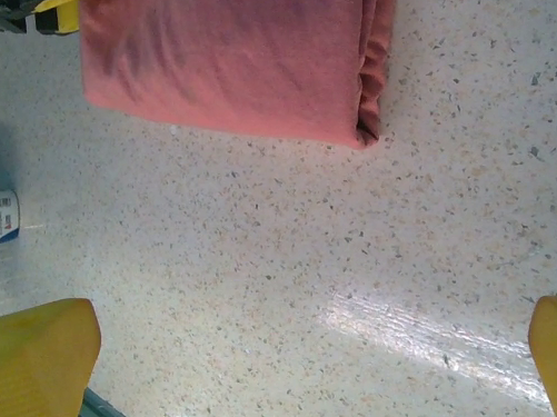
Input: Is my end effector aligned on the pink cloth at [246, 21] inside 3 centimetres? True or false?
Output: false
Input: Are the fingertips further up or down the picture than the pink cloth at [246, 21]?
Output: In the picture, the fingertips appear further down.
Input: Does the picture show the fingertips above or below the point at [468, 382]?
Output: In the picture, the fingertips are above the point at [468, 382].
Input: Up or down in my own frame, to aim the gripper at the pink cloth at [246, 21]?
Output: The gripper should go up.
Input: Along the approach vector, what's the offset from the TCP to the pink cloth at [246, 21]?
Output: Still 16.9 centimetres.
